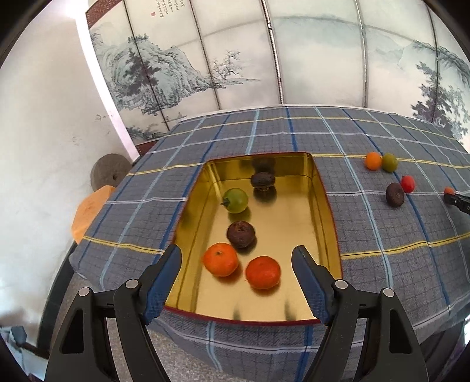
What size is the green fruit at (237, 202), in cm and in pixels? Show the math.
Real span: about 3.5 cm
Edge pixels: (226, 191), (244, 209)
Span in the image = sqrt((244 - 226)^2 + (209 - 191)^2) = 25 px
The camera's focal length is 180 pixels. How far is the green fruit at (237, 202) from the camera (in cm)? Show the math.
Depth = focal length * real span / span in the image = 180 * 3.5 / 25 = 25.2 cm
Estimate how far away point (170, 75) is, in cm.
100.6
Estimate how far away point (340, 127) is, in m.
0.40
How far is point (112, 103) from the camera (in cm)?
119.1
